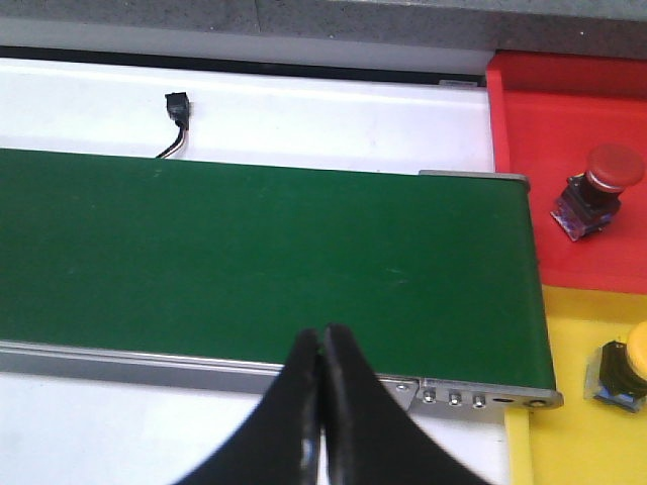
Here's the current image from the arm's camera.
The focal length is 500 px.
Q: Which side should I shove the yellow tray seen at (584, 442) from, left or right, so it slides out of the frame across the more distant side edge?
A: Right.
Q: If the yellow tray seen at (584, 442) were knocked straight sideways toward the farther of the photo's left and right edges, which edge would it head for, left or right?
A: Left.
